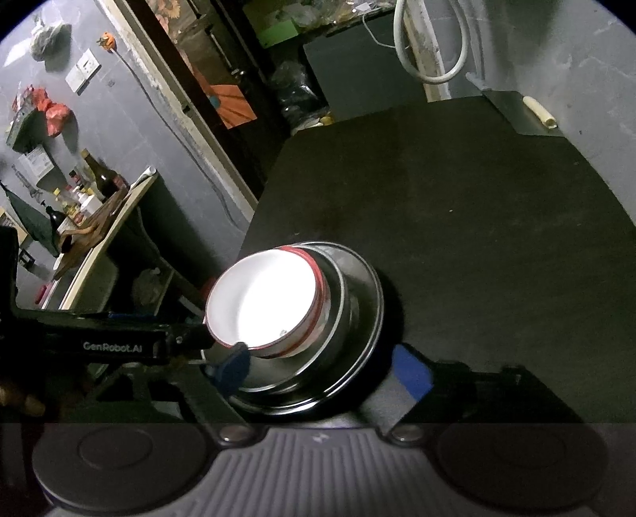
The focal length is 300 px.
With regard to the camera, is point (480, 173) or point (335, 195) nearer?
point (480, 173)

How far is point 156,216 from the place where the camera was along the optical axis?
1.050m

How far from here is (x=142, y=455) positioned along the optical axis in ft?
0.136

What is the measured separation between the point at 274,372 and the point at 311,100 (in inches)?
64.99

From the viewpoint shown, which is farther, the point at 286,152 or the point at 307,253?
the point at 286,152

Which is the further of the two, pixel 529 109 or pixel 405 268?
pixel 529 109

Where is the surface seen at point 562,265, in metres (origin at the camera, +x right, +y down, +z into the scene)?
(0.208, -0.010, 0.196)

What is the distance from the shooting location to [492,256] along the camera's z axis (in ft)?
0.763

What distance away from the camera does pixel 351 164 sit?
40.3 centimetres

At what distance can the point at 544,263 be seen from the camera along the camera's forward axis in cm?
20.5

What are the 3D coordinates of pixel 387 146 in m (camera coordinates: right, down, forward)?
(0.093, -0.192, 0.401)

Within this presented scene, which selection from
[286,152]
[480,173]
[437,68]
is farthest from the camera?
[437,68]

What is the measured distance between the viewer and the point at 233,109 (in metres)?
1.445

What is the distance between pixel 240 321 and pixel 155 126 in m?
0.897

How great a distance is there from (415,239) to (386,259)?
36 millimetres

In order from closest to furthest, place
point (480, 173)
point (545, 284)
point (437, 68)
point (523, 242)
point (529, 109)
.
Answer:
point (545, 284) < point (523, 242) < point (480, 173) < point (529, 109) < point (437, 68)

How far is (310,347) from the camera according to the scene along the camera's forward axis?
19.2cm

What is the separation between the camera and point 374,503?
1.44 inches

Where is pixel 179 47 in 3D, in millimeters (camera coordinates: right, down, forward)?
(-804, -1269, 1118)

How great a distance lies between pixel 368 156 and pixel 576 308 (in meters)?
0.334

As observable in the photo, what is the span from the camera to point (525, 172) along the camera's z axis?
0.273 m

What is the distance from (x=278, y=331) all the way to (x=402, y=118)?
1.406 feet

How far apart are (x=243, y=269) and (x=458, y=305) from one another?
17.4 centimetres
